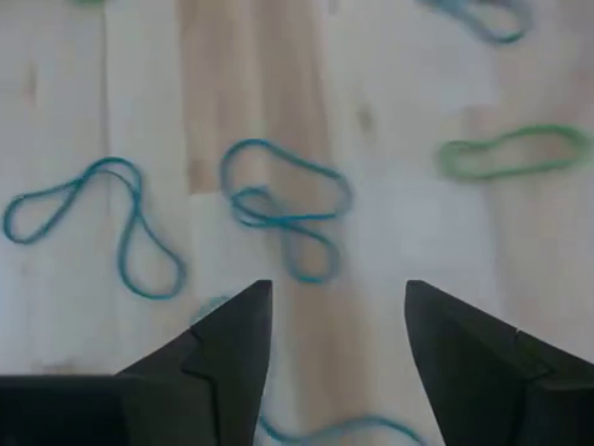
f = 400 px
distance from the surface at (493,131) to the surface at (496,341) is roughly 17.5 centimetres
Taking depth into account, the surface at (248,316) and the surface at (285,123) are 16.2 centimetres apart.
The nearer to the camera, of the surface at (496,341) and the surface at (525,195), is the surface at (496,341).
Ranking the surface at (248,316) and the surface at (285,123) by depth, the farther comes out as the surface at (285,123).
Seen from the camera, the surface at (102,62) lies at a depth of 24.1 centimetres.
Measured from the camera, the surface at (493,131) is 21.4 centimetres away.
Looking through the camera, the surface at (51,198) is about 22.5 centimetres away.
